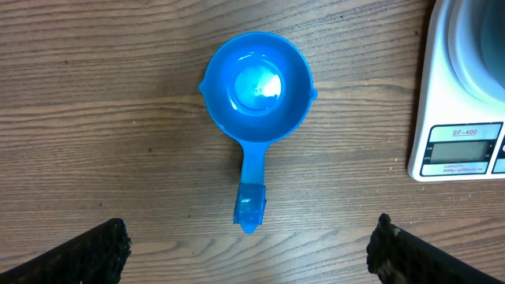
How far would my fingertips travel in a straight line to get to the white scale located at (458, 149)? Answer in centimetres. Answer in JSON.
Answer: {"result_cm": 25.6}
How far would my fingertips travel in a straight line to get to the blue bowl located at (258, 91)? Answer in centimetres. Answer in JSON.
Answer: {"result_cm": 17.4}
